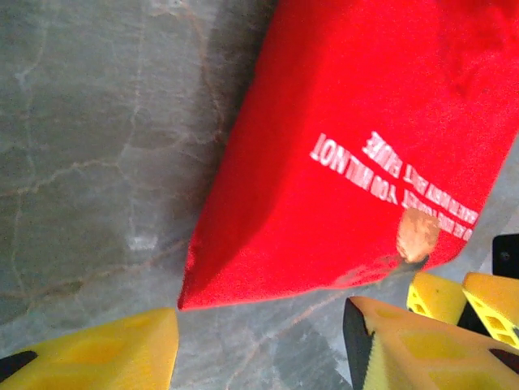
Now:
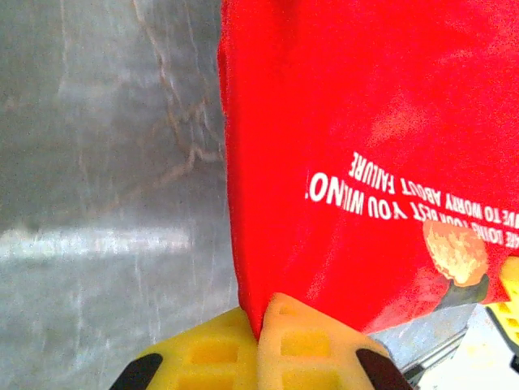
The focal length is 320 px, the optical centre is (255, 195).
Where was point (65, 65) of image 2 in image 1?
[132, 127]
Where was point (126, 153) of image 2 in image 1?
[175, 209]
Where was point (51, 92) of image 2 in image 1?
[115, 154]
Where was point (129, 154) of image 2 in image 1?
[177, 210]
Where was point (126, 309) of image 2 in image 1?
hidden
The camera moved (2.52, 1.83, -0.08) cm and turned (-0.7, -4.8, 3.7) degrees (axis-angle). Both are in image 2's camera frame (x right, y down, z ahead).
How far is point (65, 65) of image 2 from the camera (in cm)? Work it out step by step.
Match in image 1: (132, 127)
Lens distortion: small
Without the rotation = (132, 127) rotated by (0.7, 4.8, -3.7) degrees = (158, 132)
Shift in x = 158 - 65 = 93 px
Pixels from centre = 158 - 255 = -97 px
Depth = (focal length * move right - pixels from centre * move ahead) / shift = (320 * 2.52 - (-97) * (-0.08)) / 93 = (806.4 - 7.76) / 93 = 798.64 / 93 = 8.6 cm
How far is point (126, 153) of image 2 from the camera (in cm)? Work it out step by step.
Match in image 1: (175, 209)
Lens distortion: small
Without the rotation = (175, 209) rotated by (0.7, 4.8, -3.7) degrees = (204, 209)
Shift in x = 204 - 126 = 78 px
Pixels from centre = 204 - 255 = -51 px
Depth = (focal length * move right - pixels from centre * move ahead) / shift = (320 * 2.52 - (-51) * (-0.08)) / 78 = (806.4 - 4.08) / 78 = 802.32 / 78 = 10.3 cm
